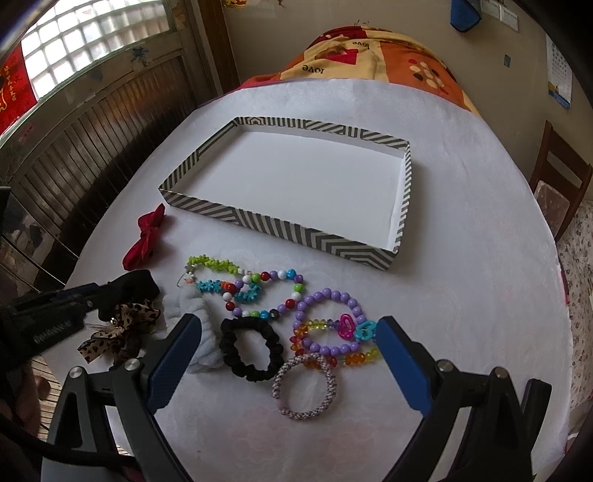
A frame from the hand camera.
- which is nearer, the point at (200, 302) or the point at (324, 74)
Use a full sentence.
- Of the point at (200, 302) and the point at (324, 74), the lower depth value goes to the point at (200, 302).
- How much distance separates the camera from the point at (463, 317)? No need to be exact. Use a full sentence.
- The point at (463, 317) has a depth from the camera of 0.18 meters.
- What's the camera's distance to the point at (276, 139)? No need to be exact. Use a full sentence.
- In this image, the depth of the point at (276, 139) is roughly 0.38 meters.
